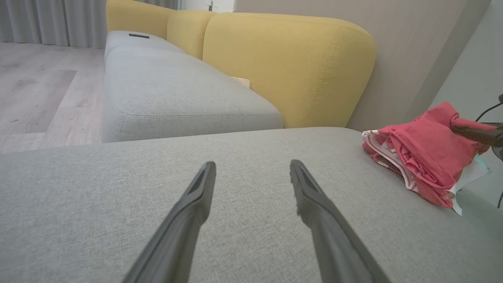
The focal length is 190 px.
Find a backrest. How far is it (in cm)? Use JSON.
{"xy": [303, 56], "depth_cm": 68.3}
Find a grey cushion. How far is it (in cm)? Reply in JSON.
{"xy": [89, 195], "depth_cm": 18.2}
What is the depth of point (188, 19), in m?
1.611
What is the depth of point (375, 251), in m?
0.195
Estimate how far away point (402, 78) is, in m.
0.695
